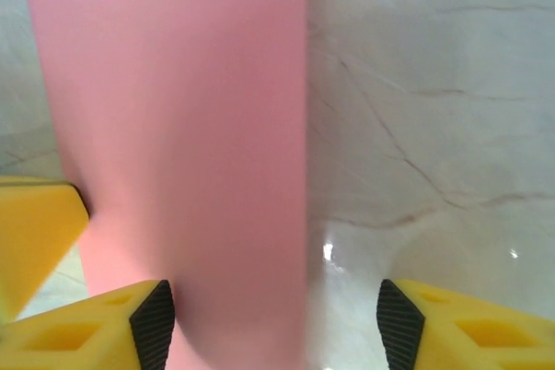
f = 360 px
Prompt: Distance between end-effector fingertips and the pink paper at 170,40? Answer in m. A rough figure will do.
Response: 0.07 m.

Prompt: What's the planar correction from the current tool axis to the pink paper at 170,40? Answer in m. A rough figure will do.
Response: Left: 0.03 m; up: 0.06 m.

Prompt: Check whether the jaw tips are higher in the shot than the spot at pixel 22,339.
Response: Yes.

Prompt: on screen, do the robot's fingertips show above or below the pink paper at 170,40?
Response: Below.

